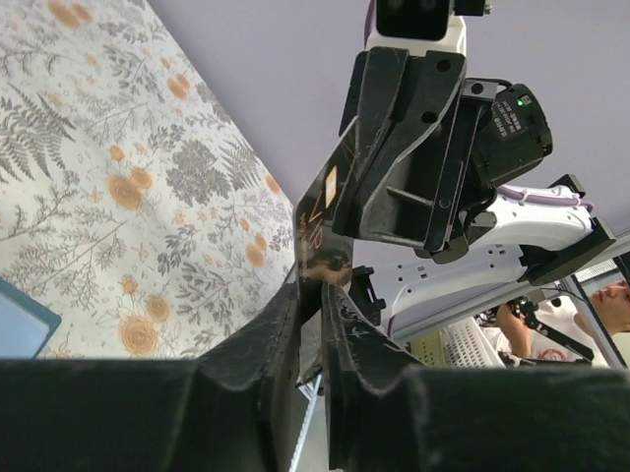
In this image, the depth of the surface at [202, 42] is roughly 782 mm.
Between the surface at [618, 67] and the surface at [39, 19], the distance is 825 mm.
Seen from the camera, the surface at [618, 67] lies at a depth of 663 mm.
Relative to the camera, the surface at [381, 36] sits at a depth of 245 mm.
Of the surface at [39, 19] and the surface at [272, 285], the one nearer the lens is the surface at [39, 19].
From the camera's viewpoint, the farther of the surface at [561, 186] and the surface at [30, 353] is the surface at [561, 186].
